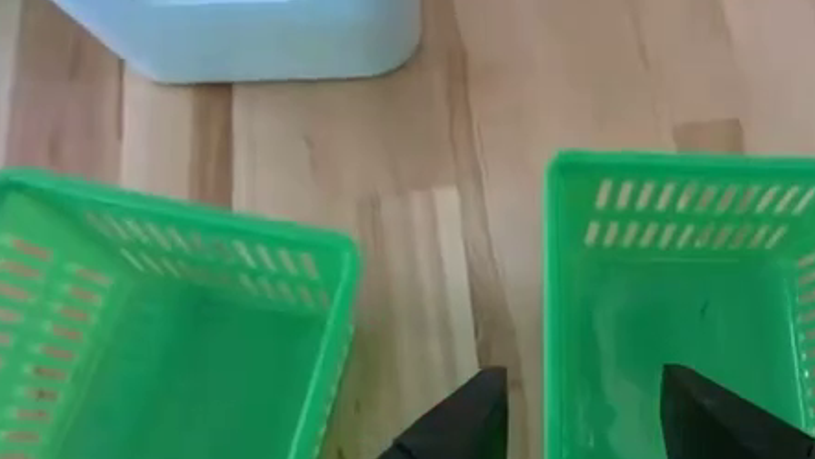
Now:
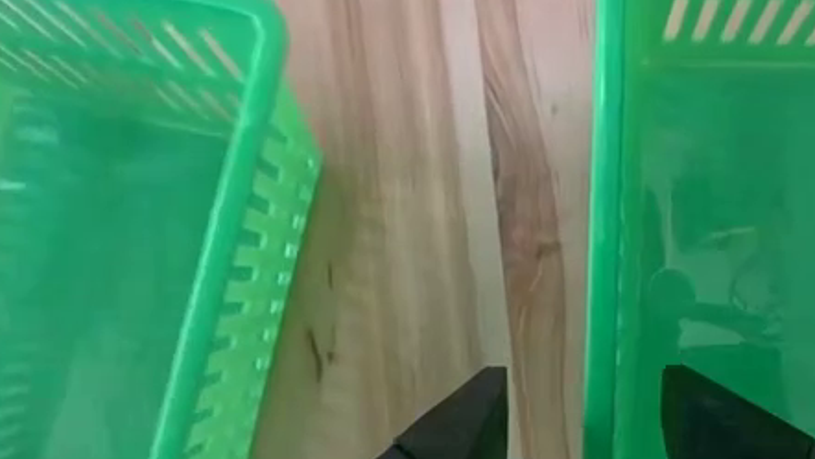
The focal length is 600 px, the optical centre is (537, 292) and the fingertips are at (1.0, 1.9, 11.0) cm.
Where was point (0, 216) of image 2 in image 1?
[115, 363]
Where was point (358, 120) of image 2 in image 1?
[378, 297]
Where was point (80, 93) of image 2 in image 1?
[181, 280]
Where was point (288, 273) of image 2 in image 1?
[329, 407]
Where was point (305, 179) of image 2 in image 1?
[346, 341]
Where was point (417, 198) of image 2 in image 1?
[420, 348]
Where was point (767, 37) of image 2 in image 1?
[651, 244]
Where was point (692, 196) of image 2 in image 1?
[610, 343]
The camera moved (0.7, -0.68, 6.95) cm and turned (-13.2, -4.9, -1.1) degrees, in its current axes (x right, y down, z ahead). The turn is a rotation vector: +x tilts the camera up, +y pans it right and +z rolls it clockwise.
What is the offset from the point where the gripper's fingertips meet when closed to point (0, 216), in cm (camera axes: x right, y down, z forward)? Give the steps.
Same point in image 1: (115, 363)
Lens distortion: small
Corrected for the turn = (115, 363) rotated by (13.2, 4.9, 1.1) degrees = (187, 217)
Shift in x = 187 - 0 = 187 px
Pixels from centre = 187 - 537 = -350 px
Depth = (focal length × move right - pixels from centre × move ahead) / shift = (600 × 0.7 - (-350) × 6.95) / 187 = (420 - (-2432.5)) / 187 = 2852.5 / 187 = 15.3 cm
Right of the camera ≈ -13.9 cm
Down from the camera ≈ -2.0 cm
Offset = (right, down, depth) - fingertips = (-13.9, -2.0, 15.3) - (1.0, 1.9, 11.0) = (-14.9, -3.9, 4.3) cm
Between the fingers? no
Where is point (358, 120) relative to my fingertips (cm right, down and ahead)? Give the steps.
Same point in image 1: (378, 297)
Lens distortion: small
Corrected for the turn = (378, 297) rotated by (13.2, 4.9, 1.1) degrees = (430, 155)
Shift in x = 430 - 358 = 72 px
Pixels from centre = 430 - 537 = -107 px
Depth = (focal length × move right - pixels from centre × move ahead) / shift = (600 × 0.7 - (-107) × 6.95) / 72 = (420 - (-743.65)) / 72 = 1163.65 / 72 = 16.2 cm
Right of the camera = (x - centre x) × depth / focal length = (358 - 537) × 16.2 / 600 = -4.8 cm
Down from the camera = (y - centre y) × depth / focal length = (120 - 292) × 16.2 / 600 = -4.6 cm
Offset = (right, down, depth) - fingertips = (-4.8, -4.6, 16.2) - (1.0, 1.9, 11.0) = (-5.8, -6.5, 5.2) cm
Between the fingers? no
